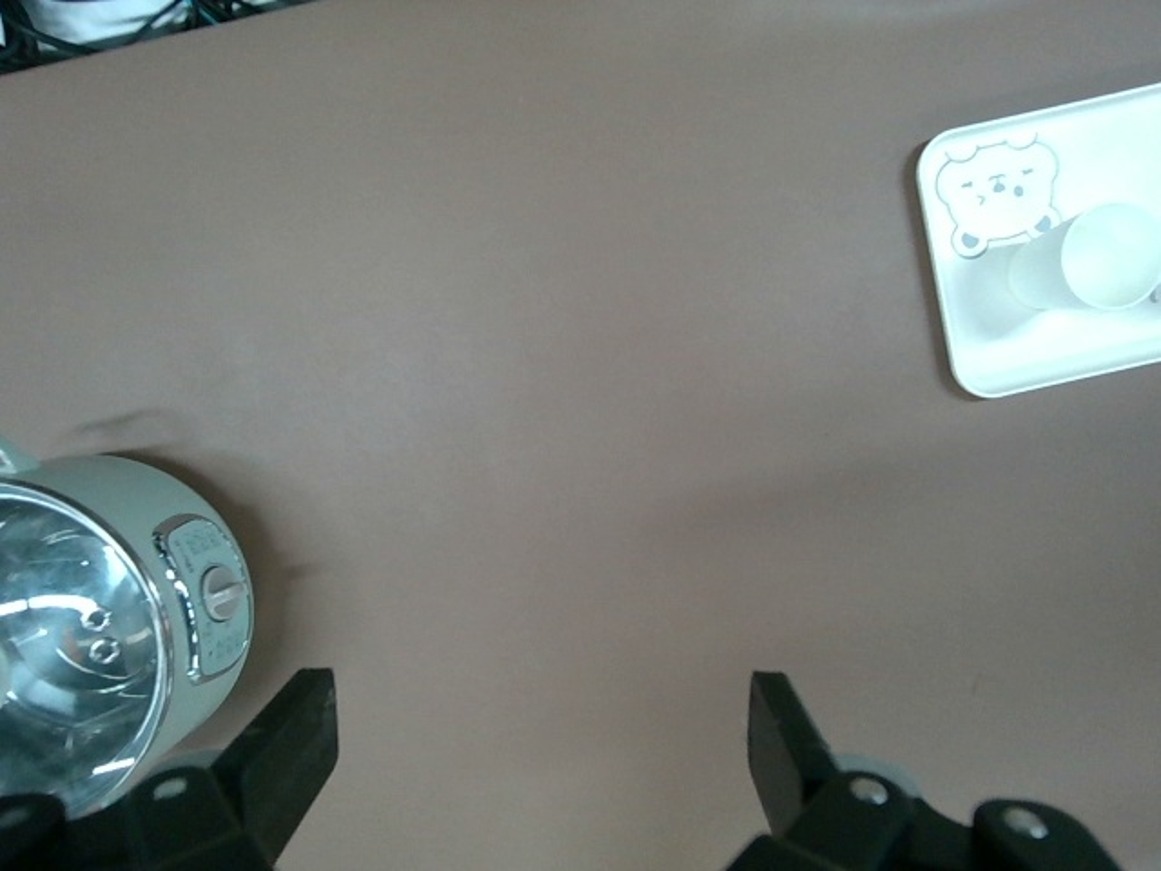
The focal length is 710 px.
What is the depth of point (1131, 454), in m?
0.594
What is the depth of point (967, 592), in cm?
60.0
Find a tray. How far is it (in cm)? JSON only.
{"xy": [1002, 180], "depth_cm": 57.5}
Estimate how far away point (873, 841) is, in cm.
9.4
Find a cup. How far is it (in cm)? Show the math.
Position in the image: (1098, 262)
Edge pixels: (1084, 213), (1084, 307)
Span in the image = 307 - 213 = 94 px
Physical span ~ 6.9 cm
Distance = focal length * physical span / span in the image = 710 * 6.9 / 94 = 52.1 cm
